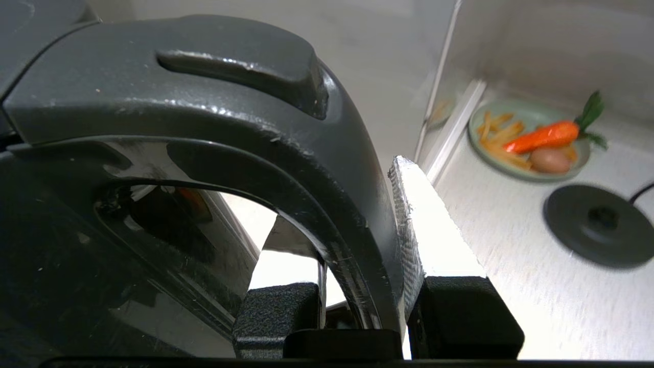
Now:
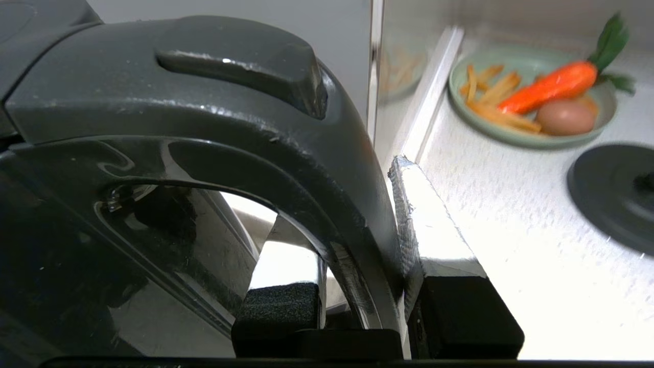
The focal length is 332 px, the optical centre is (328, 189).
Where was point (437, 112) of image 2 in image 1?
[457, 145]
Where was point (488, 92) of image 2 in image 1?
[497, 134]
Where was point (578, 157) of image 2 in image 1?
[554, 190]
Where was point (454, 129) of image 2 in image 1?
[468, 158]
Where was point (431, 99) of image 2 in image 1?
[454, 134]
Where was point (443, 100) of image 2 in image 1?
[463, 136]
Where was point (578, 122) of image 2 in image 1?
[558, 166]
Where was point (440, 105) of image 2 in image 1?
[460, 139]
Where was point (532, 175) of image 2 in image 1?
[519, 199]
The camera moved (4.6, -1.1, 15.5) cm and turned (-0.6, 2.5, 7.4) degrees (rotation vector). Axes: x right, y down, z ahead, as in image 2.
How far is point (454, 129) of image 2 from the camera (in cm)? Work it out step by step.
Match in image 1: (468, 158)
Lens distortion: small
Corrected for the turn = (468, 158) rotated by (0.6, -2.5, -7.4) degrees = (446, 138)
Shift in y = 138 - 129 = 9 px, too small to triangulate
Depth ≈ 41.2 cm
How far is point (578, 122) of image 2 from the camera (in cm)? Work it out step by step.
Match in image 1: (558, 166)
Lens distortion: small
Corrected for the turn = (558, 166) rotated by (0.6, -2.5, -7.4) degrees = (533, 135)
Shift in x = 533 - 578 = -45 px
Pixels from centre = 533 - 328 = 205 px
Depth = (focal length × move right - pixels from centre × move ahead) / shift = (332 × 4.6 - 205 × 15.5) / (-45) = (1527.2 - 3177.5) / (-45) = -1650.3 / (-45) = 36.7 cm
